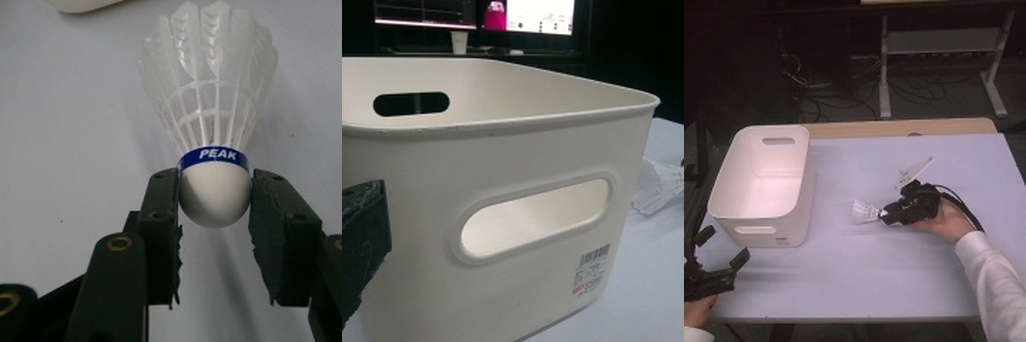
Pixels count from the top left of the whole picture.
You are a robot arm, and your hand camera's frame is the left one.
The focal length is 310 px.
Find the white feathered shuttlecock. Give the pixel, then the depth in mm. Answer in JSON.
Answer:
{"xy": [211, 107], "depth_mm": 112}

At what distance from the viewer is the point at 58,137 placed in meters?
0.184

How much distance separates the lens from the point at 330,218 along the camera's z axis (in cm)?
13.6

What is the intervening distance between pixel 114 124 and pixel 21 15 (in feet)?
0.465

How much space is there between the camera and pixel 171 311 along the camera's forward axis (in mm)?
131

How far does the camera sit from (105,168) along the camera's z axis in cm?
16.9

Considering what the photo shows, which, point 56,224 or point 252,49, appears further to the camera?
point 56,224

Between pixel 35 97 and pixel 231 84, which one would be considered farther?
pixel 35 97

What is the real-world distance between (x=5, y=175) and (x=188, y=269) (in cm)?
11.7

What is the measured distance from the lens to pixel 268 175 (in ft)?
0.320

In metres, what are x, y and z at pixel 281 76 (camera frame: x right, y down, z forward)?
(0.065, -0.055, 0.178)

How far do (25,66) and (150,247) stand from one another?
19.6 cm

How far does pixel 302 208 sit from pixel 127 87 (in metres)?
0.145

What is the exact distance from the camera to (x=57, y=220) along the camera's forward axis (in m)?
0.160

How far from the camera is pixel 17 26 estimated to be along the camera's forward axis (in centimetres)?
24.0

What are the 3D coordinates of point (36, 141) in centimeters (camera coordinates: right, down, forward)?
(-7.9, -1.7, 18.5)

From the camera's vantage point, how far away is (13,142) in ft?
0.617

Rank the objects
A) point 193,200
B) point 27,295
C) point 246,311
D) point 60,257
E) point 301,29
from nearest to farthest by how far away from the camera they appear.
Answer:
point 27,295 → point 193,200 → point 246,311 → point 60,257 → point 301,29
